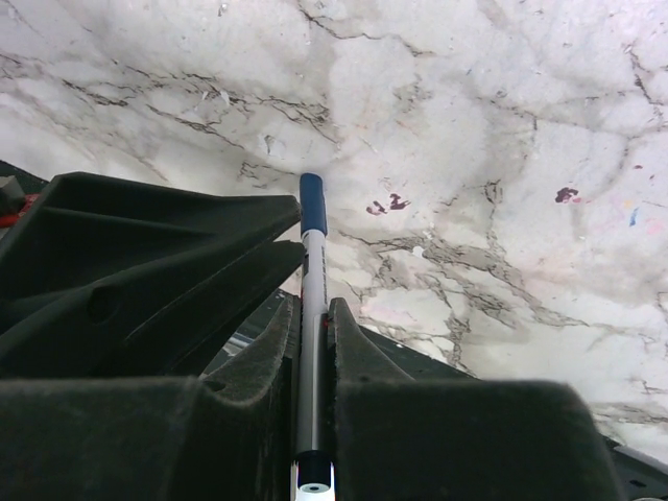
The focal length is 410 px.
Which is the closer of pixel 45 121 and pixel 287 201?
pixel 287 201

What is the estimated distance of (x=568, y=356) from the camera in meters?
0.264

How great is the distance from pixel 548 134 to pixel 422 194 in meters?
0.061

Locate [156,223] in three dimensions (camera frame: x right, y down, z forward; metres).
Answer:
(-0.057, -0.009, 0.129)

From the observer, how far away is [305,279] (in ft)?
0.508

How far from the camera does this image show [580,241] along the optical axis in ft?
0.680

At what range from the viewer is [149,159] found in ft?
0.692

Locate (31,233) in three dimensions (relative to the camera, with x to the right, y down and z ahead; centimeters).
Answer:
(-8.2, -0.5, 10.8)

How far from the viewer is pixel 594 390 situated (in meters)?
0.282

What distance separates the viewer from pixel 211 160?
0.677ft

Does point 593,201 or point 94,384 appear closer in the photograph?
point 94,384

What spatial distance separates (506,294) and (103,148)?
0.235 meters

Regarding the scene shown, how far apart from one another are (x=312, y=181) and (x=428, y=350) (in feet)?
0.486

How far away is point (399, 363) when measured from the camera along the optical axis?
292 mm

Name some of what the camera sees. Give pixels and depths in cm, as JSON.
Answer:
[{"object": "blue-capped marker", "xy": [311, 240], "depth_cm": 17.1}]

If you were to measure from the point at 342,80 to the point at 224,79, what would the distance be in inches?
2.06

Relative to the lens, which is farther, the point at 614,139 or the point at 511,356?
the point at 511,356

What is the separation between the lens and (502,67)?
0.527ft
